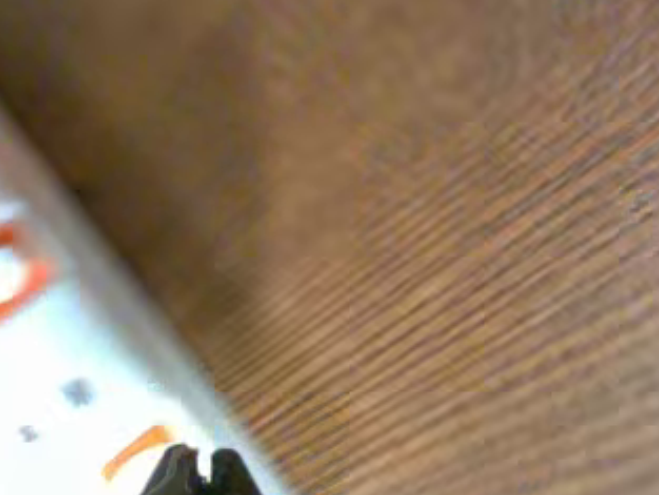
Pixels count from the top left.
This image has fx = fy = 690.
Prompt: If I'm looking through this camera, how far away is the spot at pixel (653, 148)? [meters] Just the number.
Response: 0.126

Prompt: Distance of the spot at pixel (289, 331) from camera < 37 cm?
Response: yes

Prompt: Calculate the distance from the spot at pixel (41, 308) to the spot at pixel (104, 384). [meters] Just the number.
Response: 0.021

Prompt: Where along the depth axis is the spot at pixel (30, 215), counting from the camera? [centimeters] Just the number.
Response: 13.7

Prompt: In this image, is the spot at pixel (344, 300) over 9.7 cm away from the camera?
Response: yes

